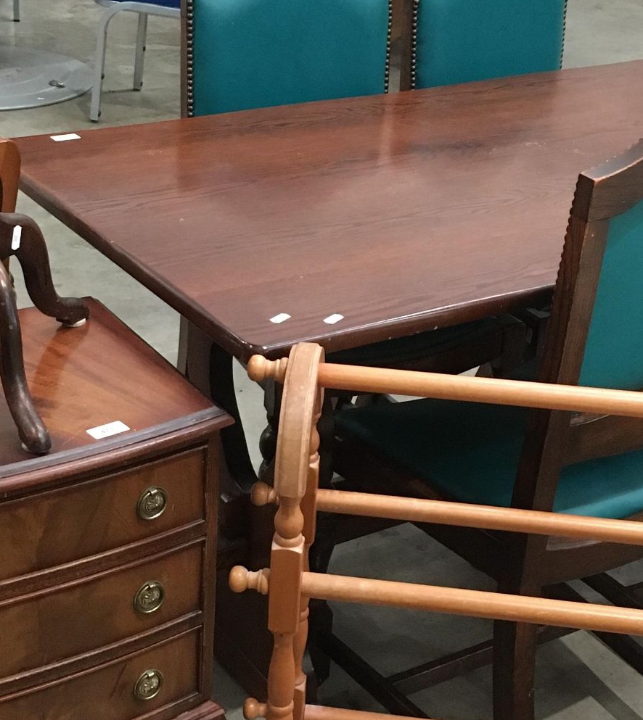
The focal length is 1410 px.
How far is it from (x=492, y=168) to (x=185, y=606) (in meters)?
1.00

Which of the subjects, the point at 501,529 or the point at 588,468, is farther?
the point at 588,468

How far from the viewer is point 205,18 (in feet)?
8.33

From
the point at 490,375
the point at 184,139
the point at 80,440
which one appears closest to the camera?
the point at 80,440

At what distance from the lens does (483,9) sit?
115 inches

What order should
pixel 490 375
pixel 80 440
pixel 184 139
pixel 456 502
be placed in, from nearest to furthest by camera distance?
pixel 80 440 → pixel 456 502 → pixel 184 139 → pixel 490 375

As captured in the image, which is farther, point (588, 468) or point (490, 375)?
point (490, 375)

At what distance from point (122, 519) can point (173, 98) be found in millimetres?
3897

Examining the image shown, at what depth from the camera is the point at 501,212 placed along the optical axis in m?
2.10

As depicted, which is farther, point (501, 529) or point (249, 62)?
point (249, 62)

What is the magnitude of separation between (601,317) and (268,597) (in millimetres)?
521

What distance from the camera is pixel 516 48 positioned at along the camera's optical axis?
3.02 metres

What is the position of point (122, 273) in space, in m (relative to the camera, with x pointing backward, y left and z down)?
(-3.84, 0.54, -0.23)

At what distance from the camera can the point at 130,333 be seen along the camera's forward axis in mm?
1742

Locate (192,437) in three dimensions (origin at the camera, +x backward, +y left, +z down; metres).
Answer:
(-1.50, 0.14, 0.08)

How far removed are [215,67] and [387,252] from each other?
804 mm

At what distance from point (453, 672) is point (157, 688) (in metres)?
0.64

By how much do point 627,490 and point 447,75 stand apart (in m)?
1.25

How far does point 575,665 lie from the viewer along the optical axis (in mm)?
2362

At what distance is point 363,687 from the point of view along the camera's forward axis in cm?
214

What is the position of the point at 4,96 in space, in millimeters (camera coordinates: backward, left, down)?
(-5023, 1120, -931)

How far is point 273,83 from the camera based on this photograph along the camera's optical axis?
2663 mm

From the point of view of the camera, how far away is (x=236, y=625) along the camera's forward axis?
2.22 meters
